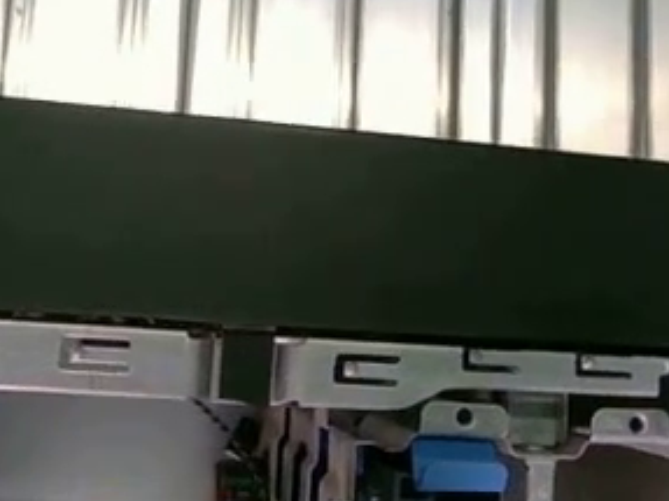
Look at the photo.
The distance between the camera and the surface at x=607, y=180 comes out to 6.7 inches.
The surface at x=434, y=243 lies at roughly 6.4 inches from the camera.
Measured from the camera, the surface at x=141, y=61 is 13.1 inches away.
